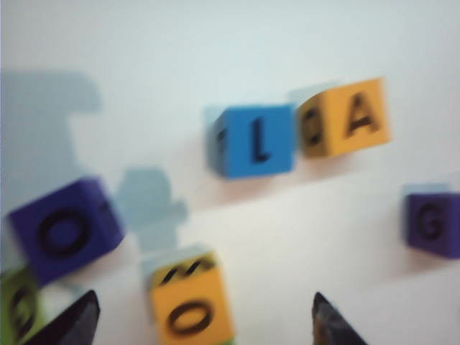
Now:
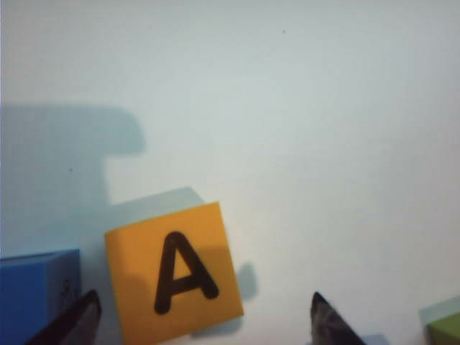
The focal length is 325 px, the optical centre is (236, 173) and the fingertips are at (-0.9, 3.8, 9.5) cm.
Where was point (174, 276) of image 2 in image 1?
[354, 118]
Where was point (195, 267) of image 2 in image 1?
[367, 113]
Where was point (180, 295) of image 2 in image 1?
[356, 129]
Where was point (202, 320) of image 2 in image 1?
[364, 145]
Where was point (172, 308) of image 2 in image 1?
[350, 137]
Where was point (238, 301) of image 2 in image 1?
[386, 135]
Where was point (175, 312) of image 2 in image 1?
[351, 139]
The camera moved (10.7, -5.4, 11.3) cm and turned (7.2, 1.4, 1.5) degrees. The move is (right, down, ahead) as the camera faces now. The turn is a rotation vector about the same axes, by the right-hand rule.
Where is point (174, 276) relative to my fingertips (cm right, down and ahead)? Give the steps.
Same point in image 1: (354, 118)
Lens distortion: small
Corrected for the turn = (354, 118) rotated by (-7.2, -1.4, -1.5) degrees = (343, 157)
Disparity in x = 343 − 174 = 169 px
Pixels from centre = 343 − 236 = 107 px
Depth = (focal length × move right − pixels from centre × move ahead) / disparity = (325 × 10.7 − 107 × 11.3) / 169 = (3477.5 − 1209.1) / 169 = 2268.4 / 169 = 13.4 cm
Right of the camera = (x − centre x) × depth / focal length = (174 − 236) × 13.4 / 325 = -2.6 cm
Down from the camera = (y − centre y) × depth / focal length = (276 − 173) × 13.4 / 325 = 4.2 cm
From the fingertips = (right, down, depth) − fingertips = (-2.6, 4.2, 13.4) − (-0.9, 3.8, 9.5) = (-1.7, 0.4, 3.9) cm
Between the fingers? no
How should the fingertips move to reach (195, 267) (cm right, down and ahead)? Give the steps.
Same point in image 1: (367, 113)
Lens distortion: small
Corrected for the turn = (367, 113) rotated by (-7.2, -1.4, -1.5) degrees = (355, 152)
Disparity in x = 355 − 195 = 160 px
Pixels from centre = 355 − 236 = 119 px
Depth = (focal length × move right − pixels from centre × move ahead) / disparity = (325 × 10.7 − 119 × 11.3) / 160 = (3477.5 − 1344.7) / 160 = 2132.8 / 160 = 13.3 cm
Right of the camera = (x − centre x) × depth / focal length = (195 − 236) × 13.3 / 325 = -1.7 cm
Down from the camera = (y − centre y) × depth / focal length = (267 − 173) × 13.3 / 325 = 3.8 cm
From the fingertips = (right, down, depth) − fingertips = (-1.7, 3.8, 13.3) − (-0.9, 3.8, 9.5) = (-0.8, 0.0, 3.8) cm
Between the fingers? no
